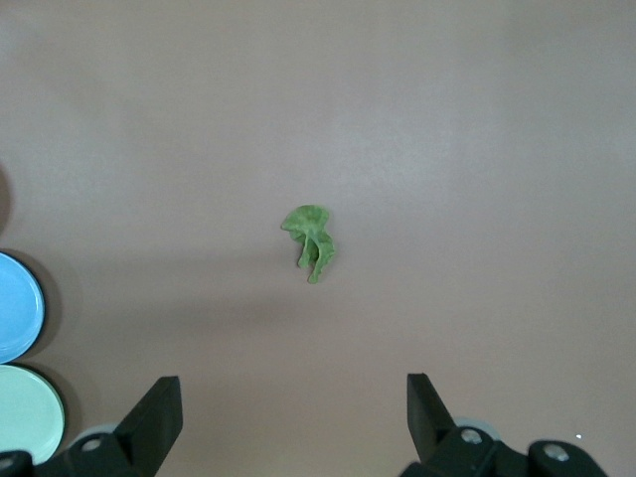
lens-to-surface at (10, 297) distance (centimetres) ... 64.7
foreground pick, the surface at (484, 457) vs the surface at (66, 122) ... surface at (484, 457)
Euclidean distance the surface at (181, 377) to the surface at (579, 326) (centimetres) ... 69.7
the surface at (315, 449) range from camera (centimetres) ... 68.4
depth to the surface at (579, 326) (centimetres) ... 65.5
depth reading for the surface at (181, 377) (centimetres) ... 67.2
